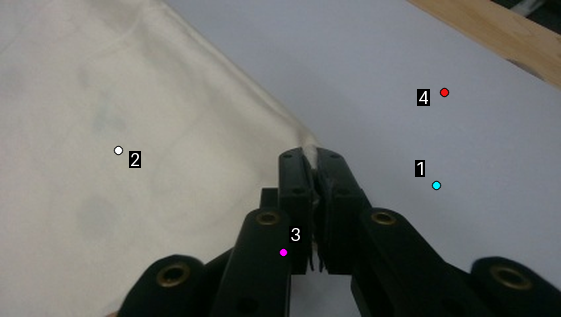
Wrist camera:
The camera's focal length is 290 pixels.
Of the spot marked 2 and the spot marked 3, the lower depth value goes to the spot marked 3.
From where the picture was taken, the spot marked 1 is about one hundred sixty-two millimetres away.
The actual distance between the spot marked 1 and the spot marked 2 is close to one hundred eighty-two millimetres.
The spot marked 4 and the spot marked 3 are one hundred eighty-seven millimetres apart.
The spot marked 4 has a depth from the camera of one hundred ninety-five millimetres.
